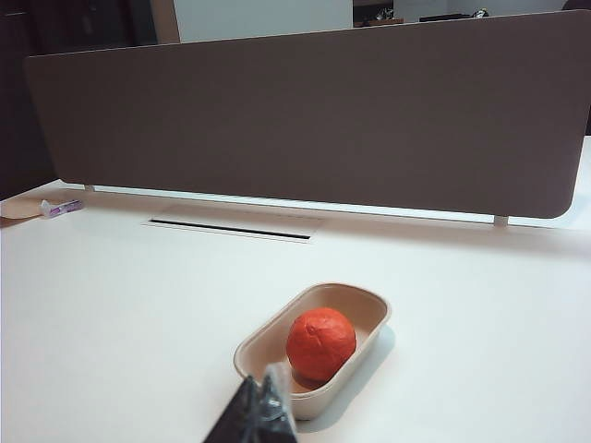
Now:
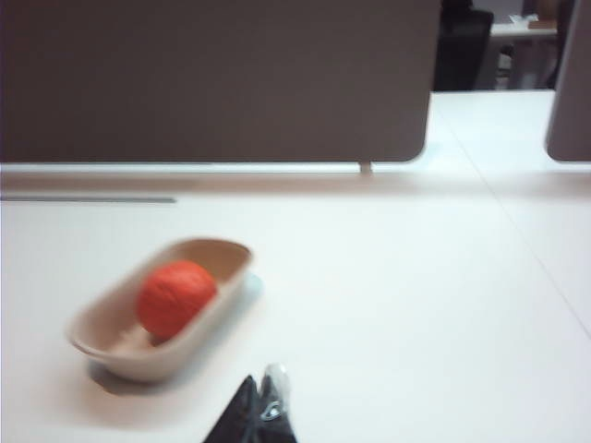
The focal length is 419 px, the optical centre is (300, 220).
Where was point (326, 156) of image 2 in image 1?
[458, 205]
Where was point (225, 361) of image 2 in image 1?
[361, 409]
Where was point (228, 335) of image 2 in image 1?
[363, 383]
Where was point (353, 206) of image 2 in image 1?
[486, 262]
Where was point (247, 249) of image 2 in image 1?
[383, 302]
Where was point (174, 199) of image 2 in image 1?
[308, 237]
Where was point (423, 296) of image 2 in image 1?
[567, 375]
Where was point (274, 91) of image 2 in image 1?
[411, 142]
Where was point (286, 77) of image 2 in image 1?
[425, 129]
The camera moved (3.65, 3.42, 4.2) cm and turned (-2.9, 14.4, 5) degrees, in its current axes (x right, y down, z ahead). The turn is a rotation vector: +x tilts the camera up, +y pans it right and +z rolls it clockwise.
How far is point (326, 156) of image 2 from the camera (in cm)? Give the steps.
In image 1: (458, 205)
Lens distortion: small
Corrected for the turn = (458, 205) rotated by (2.9, -14.4, -5) degrees = (344, 177)
Parallax in y = 177 - 156 = 21 px
Pixels from centre = 177 - 220 = -43 px
Depth = (focal length · move down - pixels from centre · move ahead) / parallax = (419 · 3.42 - (-43) · 4.2) / 21 = (1432.98 - (-180.6)) / 21 = 1613.58 / 21 = 76.8 cm
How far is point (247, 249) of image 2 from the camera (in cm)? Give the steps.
In image 1: (383, 302)
Lens distortion: small
Corrected for the turn = (383, 302) rotated by (2.9, -14.4, -5) degrees = (282, 276)
Parallax in x = 282 - 247 = 35 px
Pixels from centre = 282 - 300 = -18 px
Depth = (focal length · move right - pixels from centre · move ahead) / parallax = (419 · 3.65 - (-18) · 4.2) / 35 = (1529.35 - (-75.6)) / 35 = 1604.95 / 35 = 45.9 cm
